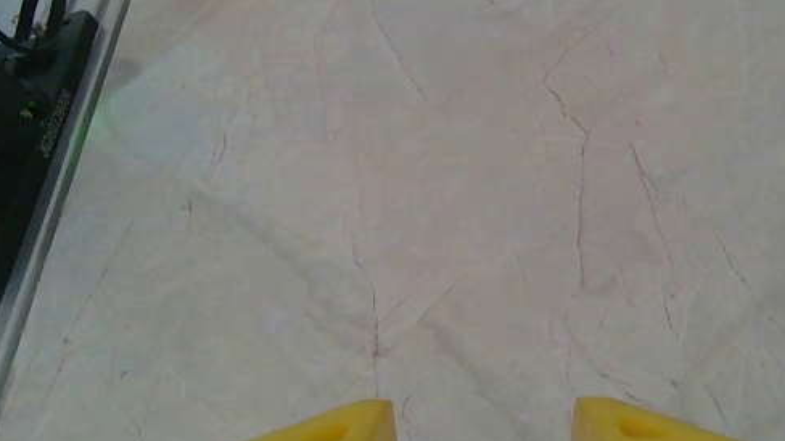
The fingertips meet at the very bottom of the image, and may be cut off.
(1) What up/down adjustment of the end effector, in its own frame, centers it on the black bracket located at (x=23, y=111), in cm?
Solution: It's 2.9 centimetres down.
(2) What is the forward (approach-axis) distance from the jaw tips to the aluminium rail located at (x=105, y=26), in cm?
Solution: Approximately 31.9 centimetres.
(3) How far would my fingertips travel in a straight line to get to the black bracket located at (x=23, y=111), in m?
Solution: roughly 0.323 metres
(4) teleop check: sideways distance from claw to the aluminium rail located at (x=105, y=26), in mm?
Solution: About 228 millimetres left.
